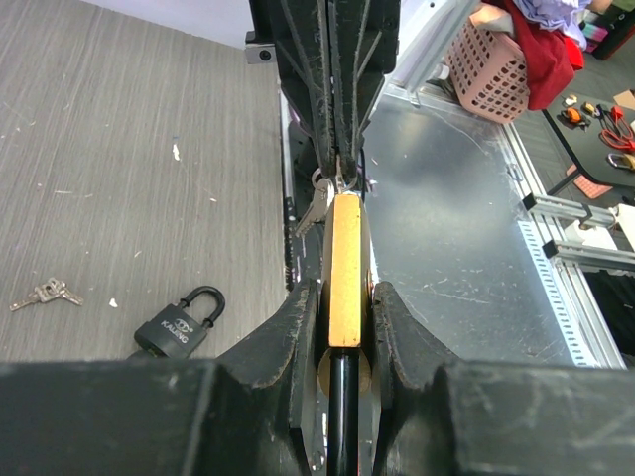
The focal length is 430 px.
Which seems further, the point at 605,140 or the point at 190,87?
the point at 605,140

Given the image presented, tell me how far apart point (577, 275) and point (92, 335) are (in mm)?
800

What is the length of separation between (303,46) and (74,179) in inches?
18.11

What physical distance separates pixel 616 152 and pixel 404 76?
2.480 feet

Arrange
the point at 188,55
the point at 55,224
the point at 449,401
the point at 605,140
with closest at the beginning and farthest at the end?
1. the point at 449,401
2. the point at 55,224
3. the point at 188,55
4. the point at 605,140

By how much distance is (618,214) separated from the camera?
0.895 metres

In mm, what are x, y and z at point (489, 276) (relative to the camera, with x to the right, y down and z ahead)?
(287, 63, 694)

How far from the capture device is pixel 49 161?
533 mm

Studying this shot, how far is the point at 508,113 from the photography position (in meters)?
0.926

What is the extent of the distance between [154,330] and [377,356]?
0.399 metres

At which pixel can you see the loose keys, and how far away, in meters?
(48, 292), 0.449 meters

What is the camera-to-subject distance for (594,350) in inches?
27.08

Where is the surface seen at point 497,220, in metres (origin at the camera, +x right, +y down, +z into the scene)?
(0.340, -0.033, 0.784)

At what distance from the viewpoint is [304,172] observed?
65.7cm

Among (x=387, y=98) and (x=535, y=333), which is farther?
(x=387, y=98)

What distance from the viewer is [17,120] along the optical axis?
0.548 meters

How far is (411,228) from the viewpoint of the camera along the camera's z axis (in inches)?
27.18

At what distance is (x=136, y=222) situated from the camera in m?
0.529
